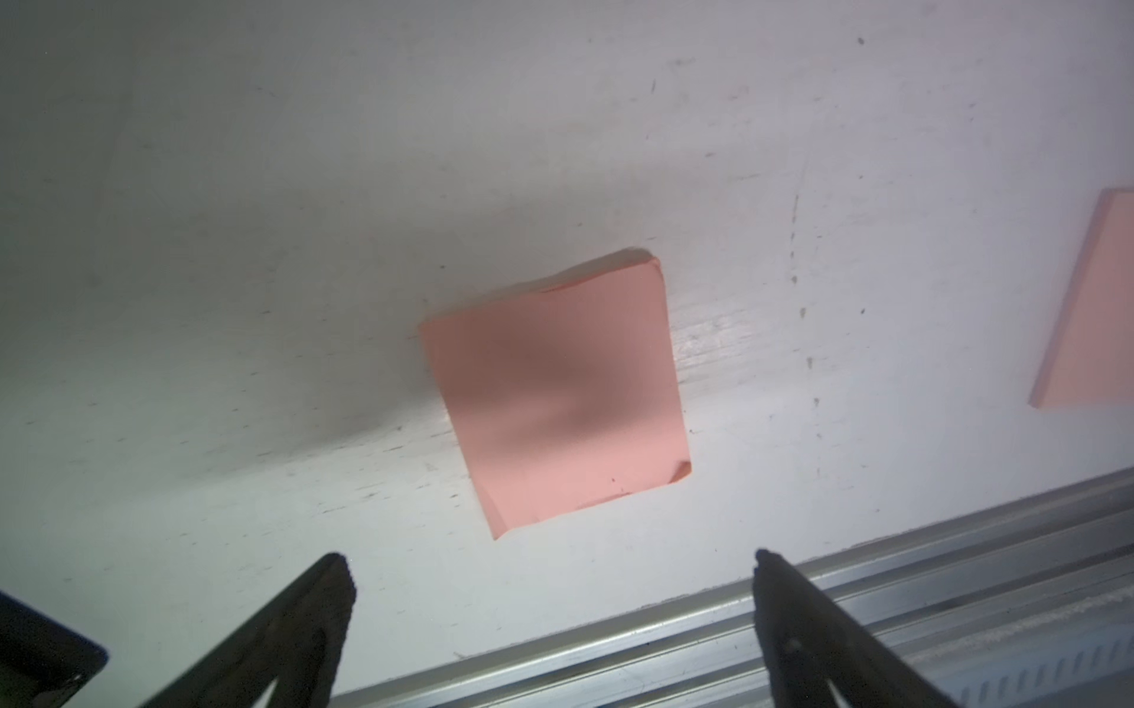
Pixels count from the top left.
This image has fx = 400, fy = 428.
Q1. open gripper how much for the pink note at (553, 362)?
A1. Probably around 0.078 m.

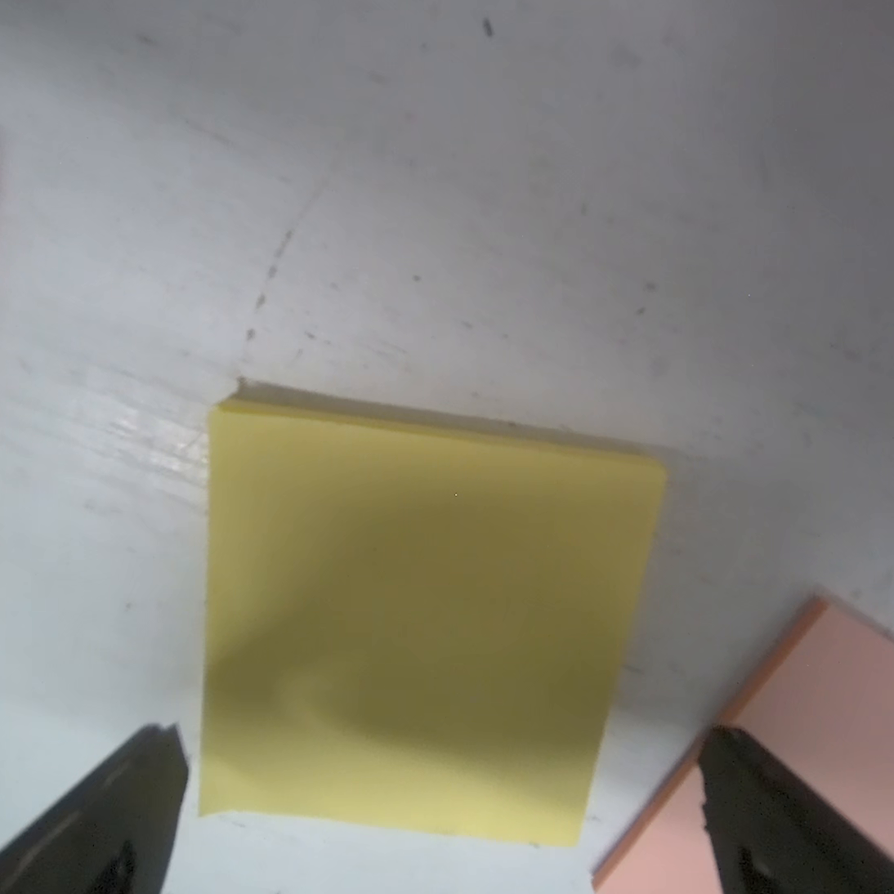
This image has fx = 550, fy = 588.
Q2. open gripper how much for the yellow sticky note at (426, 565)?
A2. Probably around 0.077 m.

